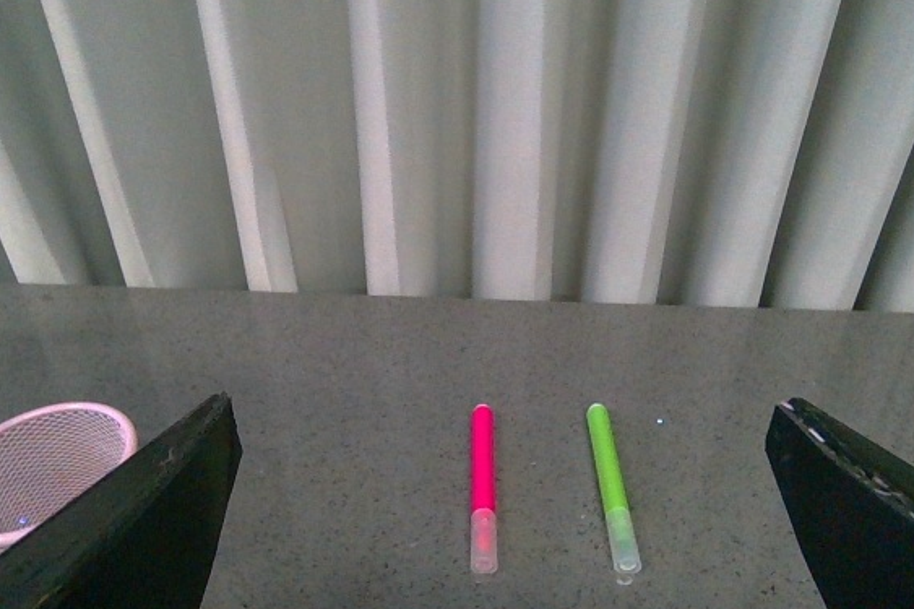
| the pink pen depth estimate (cm) | 46 |
| the green marker z-depth (cm) | 44 |
| lateral correction for the green marker | right |
